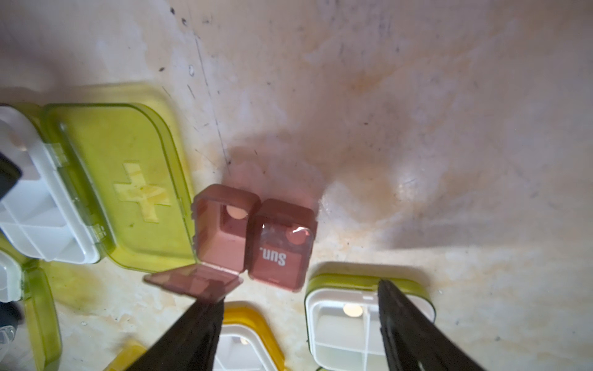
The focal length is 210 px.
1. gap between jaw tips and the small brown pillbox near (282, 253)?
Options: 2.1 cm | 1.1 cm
2.1 cm
